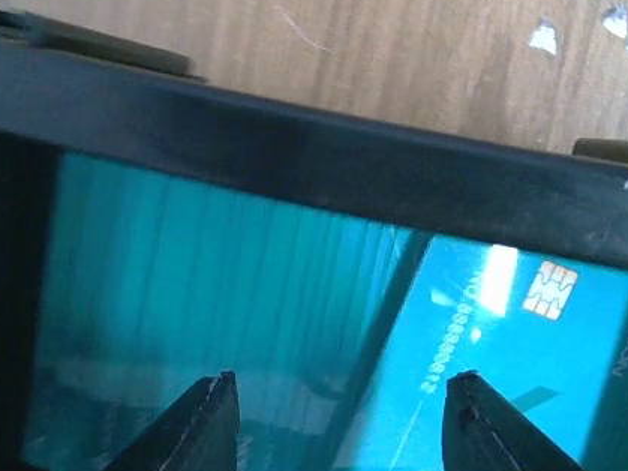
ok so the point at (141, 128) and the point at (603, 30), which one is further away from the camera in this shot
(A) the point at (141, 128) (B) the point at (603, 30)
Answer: B
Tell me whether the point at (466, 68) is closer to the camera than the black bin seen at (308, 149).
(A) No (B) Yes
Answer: A
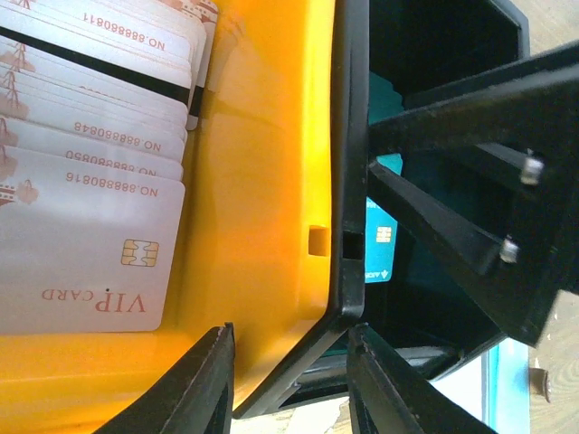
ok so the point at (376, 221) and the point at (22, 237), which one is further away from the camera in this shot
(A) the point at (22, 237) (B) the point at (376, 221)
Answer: B
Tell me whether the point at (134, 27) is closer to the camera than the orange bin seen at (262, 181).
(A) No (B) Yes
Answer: A
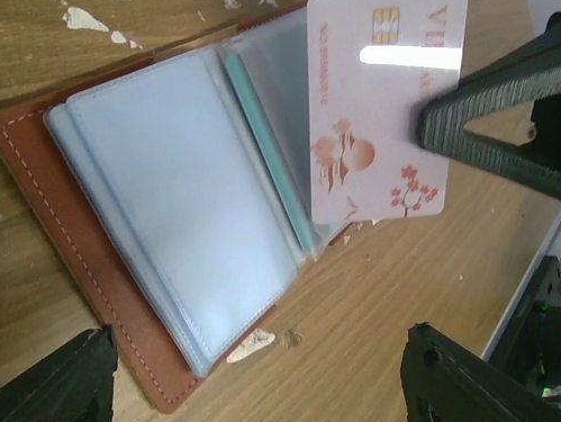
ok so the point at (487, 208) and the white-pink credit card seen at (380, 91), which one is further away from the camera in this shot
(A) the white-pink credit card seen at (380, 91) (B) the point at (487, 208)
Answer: B
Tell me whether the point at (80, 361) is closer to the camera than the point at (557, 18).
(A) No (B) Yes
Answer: B
